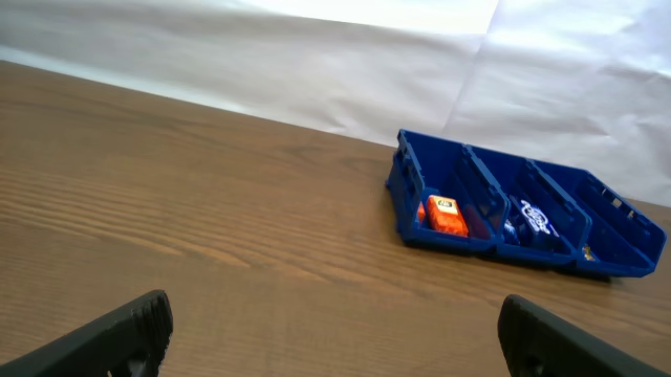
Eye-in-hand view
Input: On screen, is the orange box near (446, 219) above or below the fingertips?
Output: above
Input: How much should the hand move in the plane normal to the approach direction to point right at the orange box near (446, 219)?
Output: right 0.120 m, then down 0.135 m
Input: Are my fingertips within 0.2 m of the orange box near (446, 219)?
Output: no
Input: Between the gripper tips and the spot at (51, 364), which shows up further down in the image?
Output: the spot at (51, 364)
